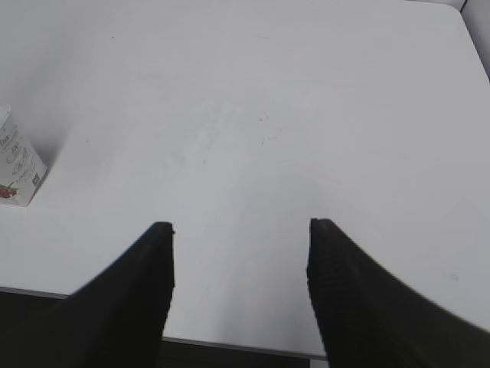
Can you tell how far the bottle at pixel x=17, y=172 is from the camera in centimeters? Leave out the unit. -> 36.3
Right or left: which way to slide the gripper toward the bottle at pixel x=17, y=172? -> left
